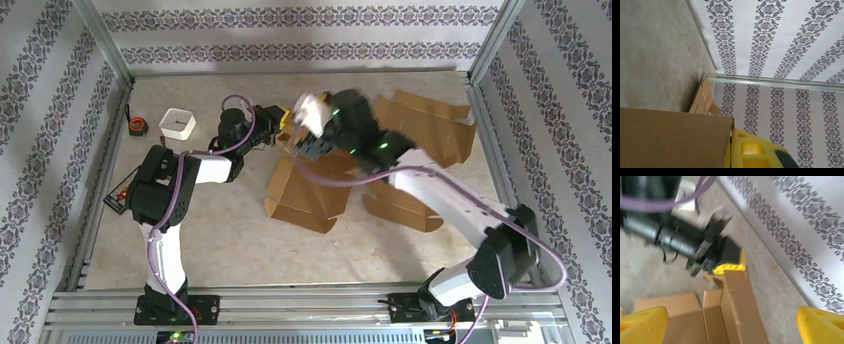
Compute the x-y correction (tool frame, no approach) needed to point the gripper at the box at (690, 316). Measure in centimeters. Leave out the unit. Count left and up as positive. [9.7, -18.1]
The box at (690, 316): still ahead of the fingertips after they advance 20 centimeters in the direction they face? Nope
